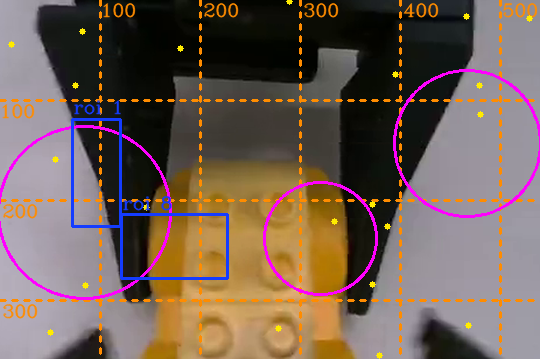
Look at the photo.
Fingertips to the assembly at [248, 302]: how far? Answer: ~0.014 meters
